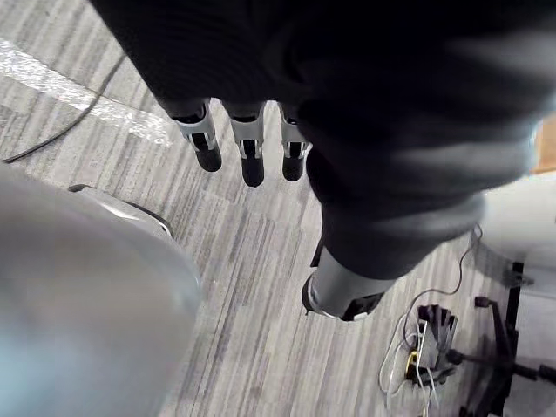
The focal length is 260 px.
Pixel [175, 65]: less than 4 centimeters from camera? no
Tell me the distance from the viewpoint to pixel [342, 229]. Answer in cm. Around 10.0 centimeters.
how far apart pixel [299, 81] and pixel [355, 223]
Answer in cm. I get 4.9 centimeters.
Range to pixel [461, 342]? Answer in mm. I'd say 1043 millimeters.
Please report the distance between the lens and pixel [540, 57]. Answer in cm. 4.8 centimeters from the camera.
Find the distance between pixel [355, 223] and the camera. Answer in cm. Approximately 9.2 centimeters.
